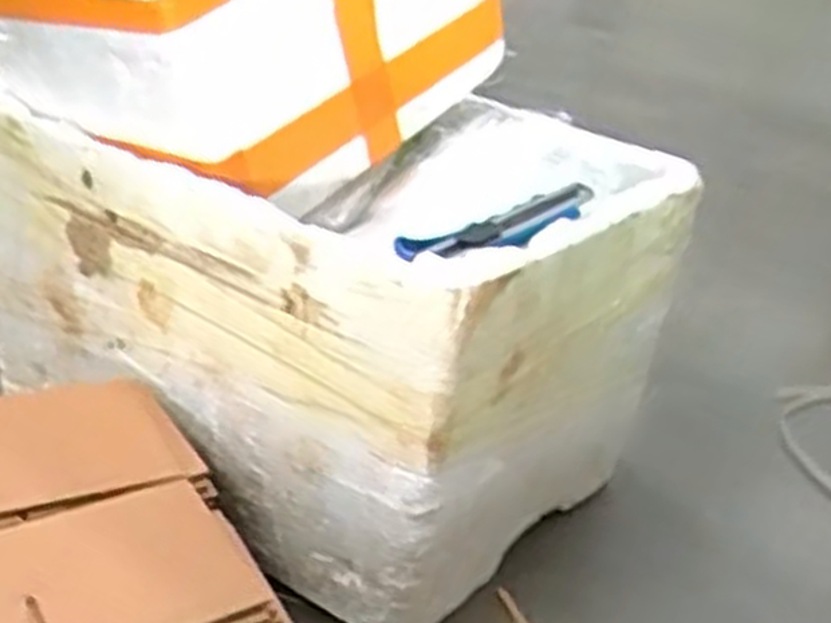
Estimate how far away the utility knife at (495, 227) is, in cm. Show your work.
Edge pixels: (398, 257), (592, 196)
True size parallel to the image plane ≈ 13.7 cm
Size in pixels = √((592 − 398)² + (257 − 196)²) = 203 px
Focal length ≈ 1070 px
Distance from the camera = focal length × true size ÷ size in pixels = 1070 × 13.7 ÷ 203 = 72.2 cm
